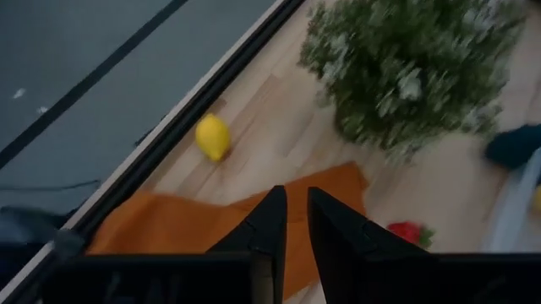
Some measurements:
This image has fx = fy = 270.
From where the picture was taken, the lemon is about 0.336 meters away.
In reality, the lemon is 0.053 meters wide.
